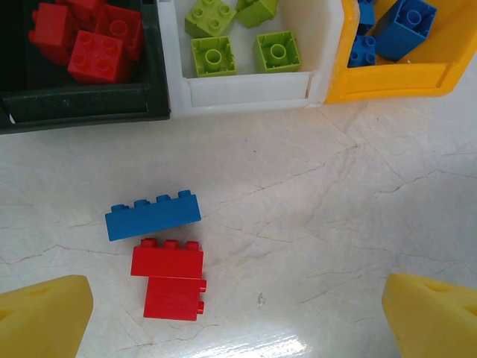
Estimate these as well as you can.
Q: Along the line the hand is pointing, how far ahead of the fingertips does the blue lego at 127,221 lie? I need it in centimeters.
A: 9.9 cm
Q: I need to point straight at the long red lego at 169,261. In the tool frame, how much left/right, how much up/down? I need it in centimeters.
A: left: 4.5 cm; down: 6.5 cm
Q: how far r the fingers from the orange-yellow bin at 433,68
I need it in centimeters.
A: 24.3 cm
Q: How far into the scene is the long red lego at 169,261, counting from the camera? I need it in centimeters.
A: 20.0 cm
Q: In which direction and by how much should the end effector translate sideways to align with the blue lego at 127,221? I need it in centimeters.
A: left: 7.4 cm
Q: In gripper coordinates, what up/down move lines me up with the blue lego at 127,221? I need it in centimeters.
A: down: 4.1 cm
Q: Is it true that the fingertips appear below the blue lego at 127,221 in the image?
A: yes
